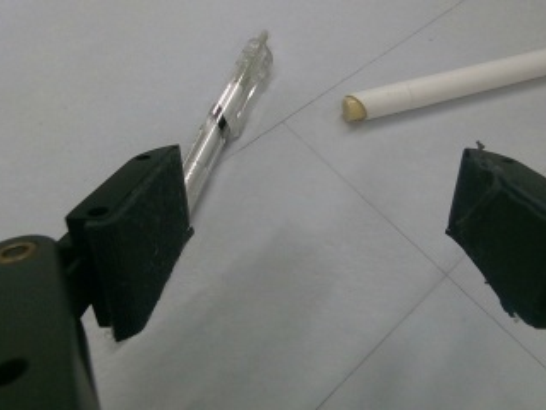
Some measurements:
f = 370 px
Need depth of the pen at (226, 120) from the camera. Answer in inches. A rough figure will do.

about 6 in

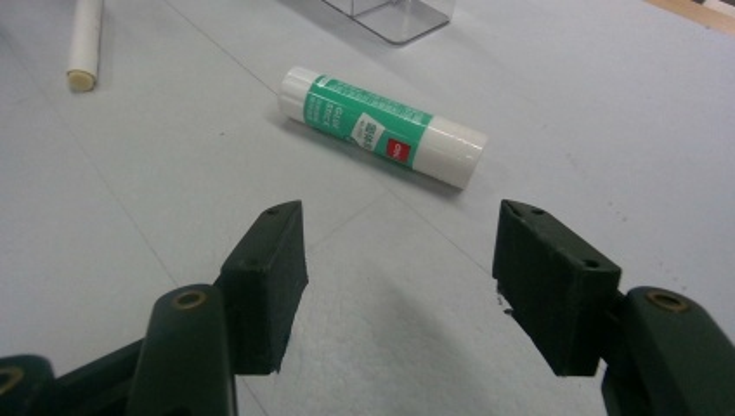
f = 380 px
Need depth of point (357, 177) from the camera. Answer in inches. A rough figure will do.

about 7 in

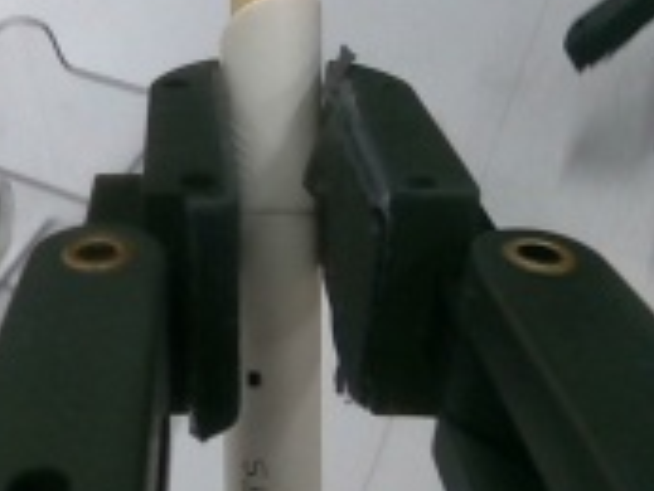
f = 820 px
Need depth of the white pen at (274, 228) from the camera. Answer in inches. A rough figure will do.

about 4 in

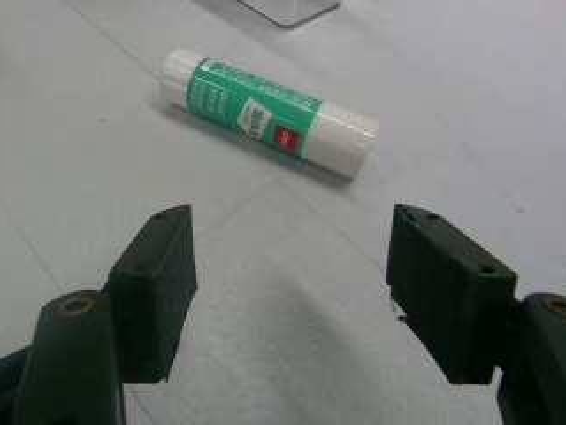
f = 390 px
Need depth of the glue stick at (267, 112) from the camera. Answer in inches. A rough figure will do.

about 6 in

